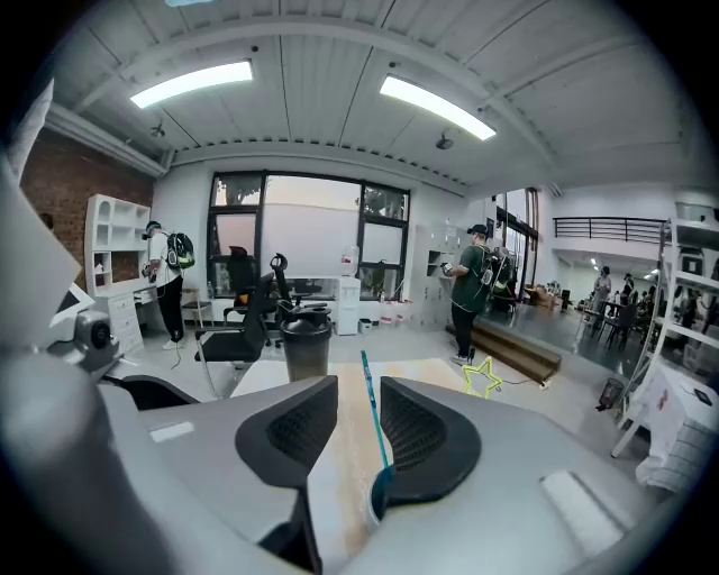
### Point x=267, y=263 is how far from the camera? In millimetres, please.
2655 millimetres

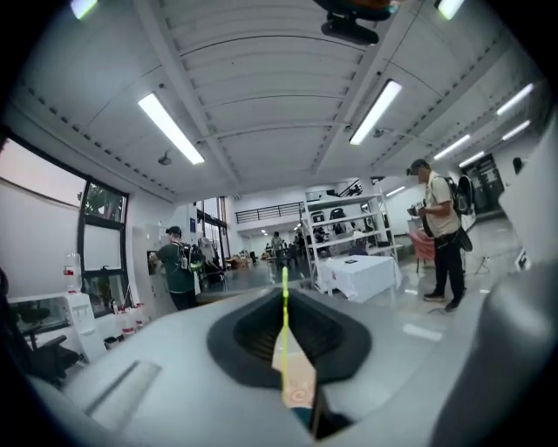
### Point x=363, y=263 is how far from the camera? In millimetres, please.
1330 millimetres

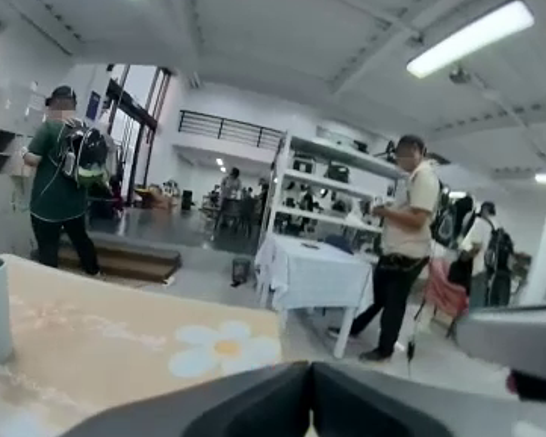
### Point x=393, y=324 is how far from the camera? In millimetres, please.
1387 millimetres

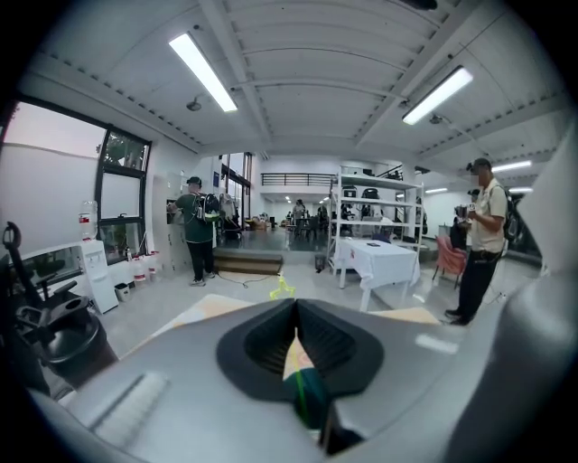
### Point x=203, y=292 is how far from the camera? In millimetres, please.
1657 millimetres

